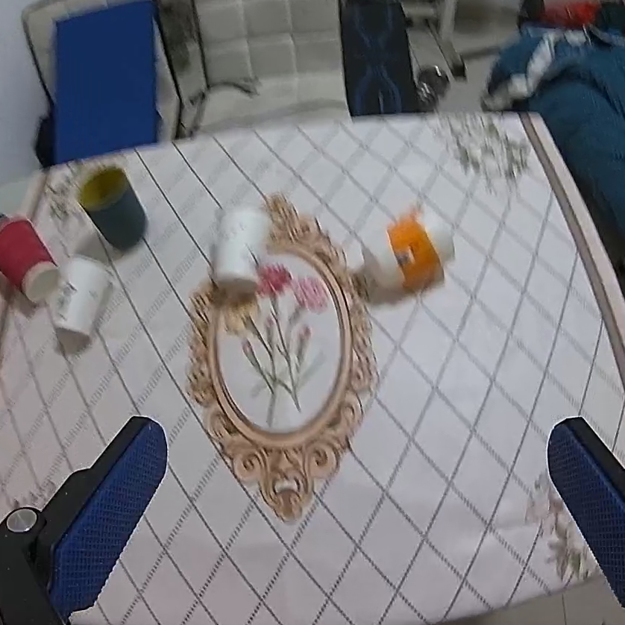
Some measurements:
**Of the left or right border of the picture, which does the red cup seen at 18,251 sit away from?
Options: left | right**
right

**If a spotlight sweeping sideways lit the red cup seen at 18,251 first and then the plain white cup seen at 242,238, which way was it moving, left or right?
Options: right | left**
right

